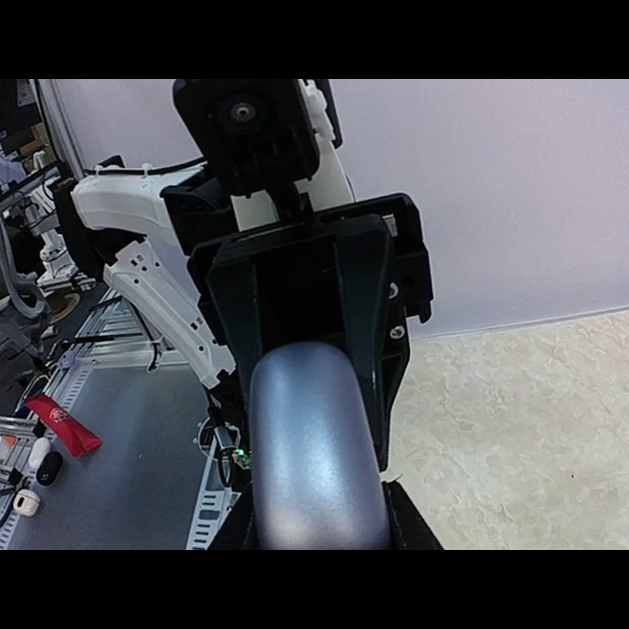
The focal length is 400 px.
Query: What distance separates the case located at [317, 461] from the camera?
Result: around 6.8 cm
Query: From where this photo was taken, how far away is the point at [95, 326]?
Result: around 87.8 cm
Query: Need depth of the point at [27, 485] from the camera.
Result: around 52.1 cm
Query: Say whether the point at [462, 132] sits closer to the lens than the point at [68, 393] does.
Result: yep
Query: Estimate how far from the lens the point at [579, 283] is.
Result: around 60.9 cm
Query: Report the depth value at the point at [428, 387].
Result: around 56.4 cm
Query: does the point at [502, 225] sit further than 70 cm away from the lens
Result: nope
